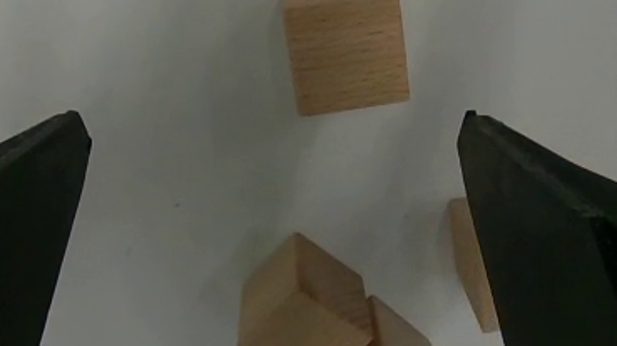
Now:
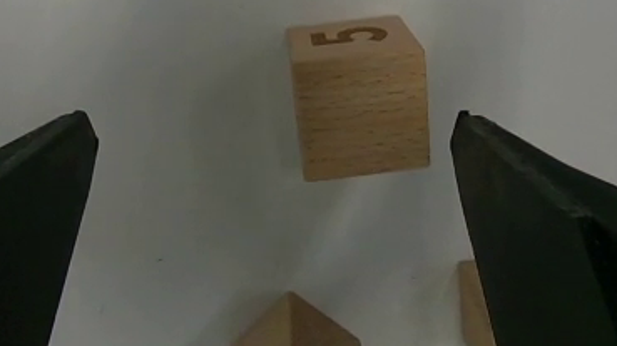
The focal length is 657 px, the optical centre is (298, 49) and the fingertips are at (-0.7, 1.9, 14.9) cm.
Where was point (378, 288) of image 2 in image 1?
[376, 225]
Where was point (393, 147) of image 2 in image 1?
[376, 82]
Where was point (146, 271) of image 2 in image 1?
[165, 214]
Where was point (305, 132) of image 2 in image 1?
[297, 71]
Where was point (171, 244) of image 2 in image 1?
[186, 188]
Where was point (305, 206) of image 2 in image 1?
[302, 139]
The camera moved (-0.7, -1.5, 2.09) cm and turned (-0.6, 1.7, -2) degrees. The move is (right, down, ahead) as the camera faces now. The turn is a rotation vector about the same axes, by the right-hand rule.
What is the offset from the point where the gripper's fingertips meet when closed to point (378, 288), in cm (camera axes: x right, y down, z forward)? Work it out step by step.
Match in image 1: (376, 225)
Lens distortion: small
Corrected for the turn = (376, 225) rotated by (0.6, -1.7, 2) degrees = (350, 219)
Shift in y = 219 - 288 = -69 px
Pixels from centre = 219 - 49 = 170 px
Depth = (focal length × move down - pixels from centre × move ahead) / shift = (657 × (-1.5) - 170 × 2.09) / (-69) = (-985.5 - 355.3) / (-69) = -1340.8 / (-69) = 19.4 cm
Right of the camera = (x - centre x) × depth / focal length = (378 - 298) × 19.4 / 657 = 2.4 cm
Down from the camera = (y - centre y) × depth / focal length = (288 - 49) × 19.4 / 657 = 7.1 cm
From the fingertips = (right, down, depth) - fingertips = (2.4, 7.1, 19.4) - (-0.7, 1.9, 14.9) = (3.1, 5.2, 4.5) cm
Between the fingers? no
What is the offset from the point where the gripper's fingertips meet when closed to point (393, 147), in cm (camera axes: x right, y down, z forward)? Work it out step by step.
Match in image 1: (376, 82)
Lens distortion: small
Corrected for the turn = (376, 82) rotated by (0.6, -1.7, 2) degrees = (355, 77)
Shift in y = 77 - 147 = -70 px
Pixels from centre = 77 - 49 = 28 px
Depth = (focal length × move down - pixels from centre × move ahead) / shift = (657 × (-1.5) - 28 × 2.09) / (-70) = (-985.5 - 58.52) / (-70) = -1044.02 / (-70) = 14.9 cm
Right of the camera = (x - centre x) × depth / focal length = (393 - 298) × 14.9 / 657 = 2.2 cm
Down from the camera = (y - centre y) × depth / focal length = (147 - 49) × 14.9 / 657 = 2.2 cm
From the fingertips = (right, down, depth) - fingertips = (2.2, 2.2, 14.9) - (-0.7, 1.9, 14.9) = (2.9, 0.3, 0.0) cm
Between the fingers? maybe
